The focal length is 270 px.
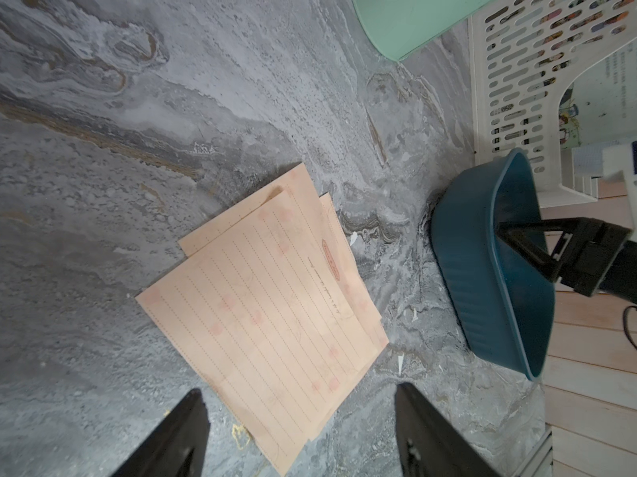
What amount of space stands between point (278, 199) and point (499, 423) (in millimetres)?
486

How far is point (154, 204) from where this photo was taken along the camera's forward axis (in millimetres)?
136

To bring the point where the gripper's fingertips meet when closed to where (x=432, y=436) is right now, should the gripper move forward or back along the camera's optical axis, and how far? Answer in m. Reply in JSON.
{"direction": "back", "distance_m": 0.025}

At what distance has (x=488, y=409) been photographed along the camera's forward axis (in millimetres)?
397

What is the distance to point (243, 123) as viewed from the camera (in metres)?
0.170

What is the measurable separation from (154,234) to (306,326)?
0.377 ft

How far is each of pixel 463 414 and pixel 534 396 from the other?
1.038ft

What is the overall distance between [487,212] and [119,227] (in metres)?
0.288

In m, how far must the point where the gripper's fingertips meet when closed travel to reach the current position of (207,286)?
0.085

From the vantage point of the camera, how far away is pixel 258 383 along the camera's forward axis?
0.167 metres

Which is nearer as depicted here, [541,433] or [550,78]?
[550,78]

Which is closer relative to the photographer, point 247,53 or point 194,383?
point 194,383

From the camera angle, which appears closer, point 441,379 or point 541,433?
point 441,379

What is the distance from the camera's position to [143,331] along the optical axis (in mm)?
129

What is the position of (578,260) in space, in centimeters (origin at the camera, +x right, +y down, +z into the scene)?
(24.4, 1.9, 26.9)

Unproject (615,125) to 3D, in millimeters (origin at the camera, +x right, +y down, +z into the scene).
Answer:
(339, -122, 333)

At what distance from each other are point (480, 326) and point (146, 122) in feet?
1.180

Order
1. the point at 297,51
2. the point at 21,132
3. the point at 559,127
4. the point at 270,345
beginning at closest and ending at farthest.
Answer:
the point at 21,132 < the point at 270,345 < the point at 297,51 < the point at 559,127

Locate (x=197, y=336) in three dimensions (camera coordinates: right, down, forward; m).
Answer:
(-0.068, 0.051, 0.145)

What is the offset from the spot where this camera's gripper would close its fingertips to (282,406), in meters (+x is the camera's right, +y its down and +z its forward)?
(-0.018, 0.054, 0.083)

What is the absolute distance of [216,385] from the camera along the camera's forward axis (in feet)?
0.492

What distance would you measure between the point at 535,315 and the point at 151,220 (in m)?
0.461

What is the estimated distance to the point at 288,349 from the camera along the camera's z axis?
182 millimetres

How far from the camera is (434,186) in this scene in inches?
12.66

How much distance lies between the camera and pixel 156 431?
0.229ft

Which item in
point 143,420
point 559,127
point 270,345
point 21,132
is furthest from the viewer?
point 559,127

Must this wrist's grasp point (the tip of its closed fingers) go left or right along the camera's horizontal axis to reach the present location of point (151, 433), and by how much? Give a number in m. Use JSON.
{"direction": "left", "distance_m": 0.039}
